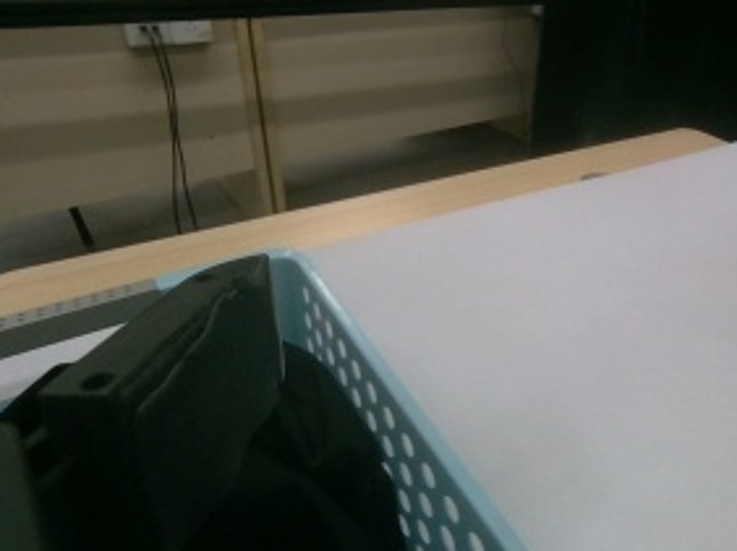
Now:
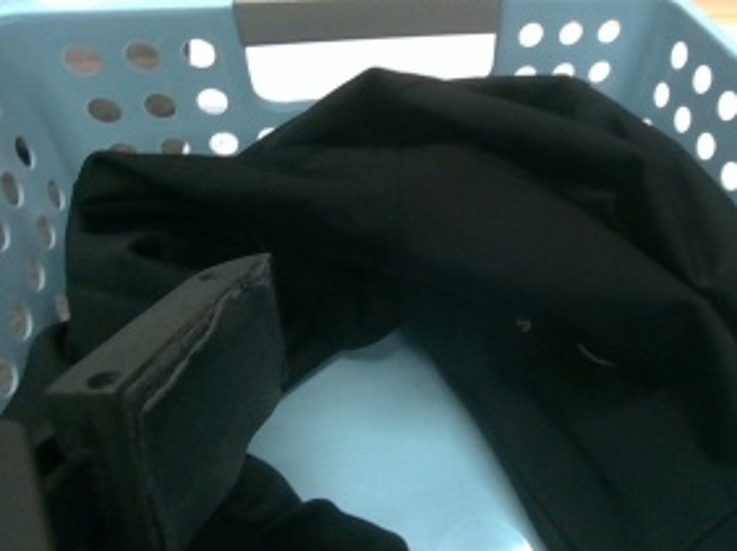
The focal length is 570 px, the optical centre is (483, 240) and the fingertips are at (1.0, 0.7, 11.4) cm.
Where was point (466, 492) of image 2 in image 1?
out of view
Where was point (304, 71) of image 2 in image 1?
[6, 376]
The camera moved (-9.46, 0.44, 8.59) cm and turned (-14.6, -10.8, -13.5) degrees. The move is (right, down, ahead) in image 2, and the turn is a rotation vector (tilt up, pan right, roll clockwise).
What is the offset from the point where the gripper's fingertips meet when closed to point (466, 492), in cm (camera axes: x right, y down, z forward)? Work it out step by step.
Match in image 1: out of view, so can't triangulate
Estimated depth ≈ 15.5 cm
Right of the camera = (x - centre x) · depth / focal length = (466 - 483) · 15.5 / 570 = -0.5 cm
Down from the camera = (y - centre y) · depth / focal length = (492 - 240) · 15.5 / 570 = 6.9 cm
Offset = (right, down, depth) - fingertips = (-0.5, 6.9, 15.5) - (1.0, 0.7, 11.4) = (-1.5, 6.2, 4.1) cm
Would closing now pinch that exact spot? no
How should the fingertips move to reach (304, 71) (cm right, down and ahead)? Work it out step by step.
Match in image 1: (6, 376)
Lens distortion: small
With the camera's turn undone = (6, 376) rotated by (14.6, 10.8, 13.5) degrees = (166, 133)
Shift in x = 166 - 304 = -138 px
Pixels from centre = 166 - 483 = -317 px
Depth = (focal length · move right - pixels from centre · move ahead) / shift = (570 · (-9.46) - (-317) · 8.59) / (-138) = (-5392.2 - (-2723.03)) / (-138) = -2669.17 / (-138) = 19.3 cm
Right of the camera = (x - centre x) · depth / focal length = (304 - 483) · 19.3 / 570 = -6.1 cm
Down from the camera = (y - centre y) · depth / focal length = (71 - 240) · 19.3 / 570 = -5.7 cm
Offset = (right, down, depth) - fingertips = (-6.1, -5.7, 19.3) - (1.0, 0.7, 11.4) = (-7.1, -6.4, 7.9) cm
Would closing now pinch that exact spot? no
